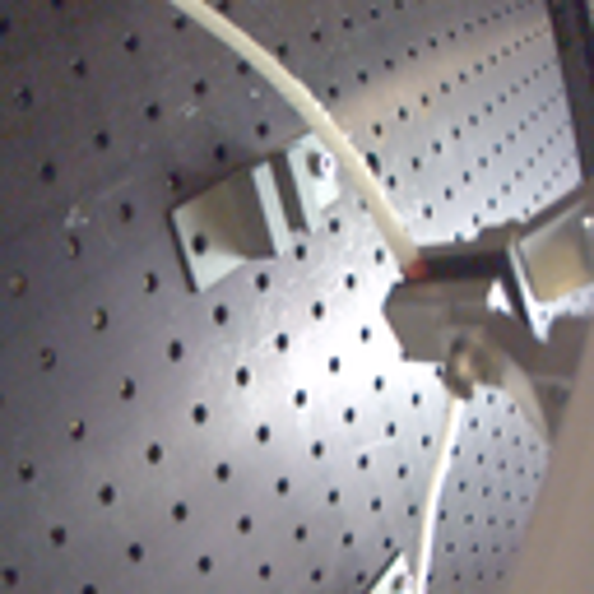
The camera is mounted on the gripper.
Query: What depth does the camera see the fixture at (257, 220) at?
Result: The camera is 200 mm from the fixture at (257, 220).
Query: Tell me how far it is between pixel (34, 559) and the fixture at (257, 220).
Result: Around 140 mm.
Query: From where the camera stands, is pixel (122, 67) or pixel (331, 276) closer?
Result: Pixel (122, 67) is closest.
Query: Depth to pixel (67, 215), please.
Result: It's 173 mm away.
